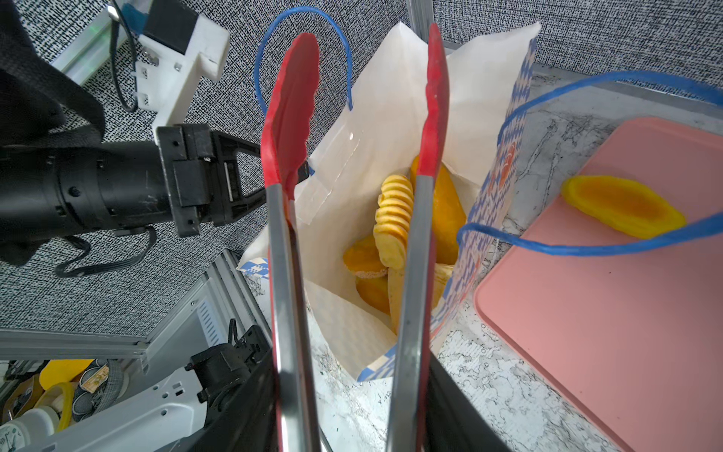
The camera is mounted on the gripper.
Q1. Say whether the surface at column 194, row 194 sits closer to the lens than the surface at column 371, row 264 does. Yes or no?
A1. Yes

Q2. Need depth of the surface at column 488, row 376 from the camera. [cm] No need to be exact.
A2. 34 cm

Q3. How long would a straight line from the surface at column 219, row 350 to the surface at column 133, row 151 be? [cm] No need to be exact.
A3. 31 cm

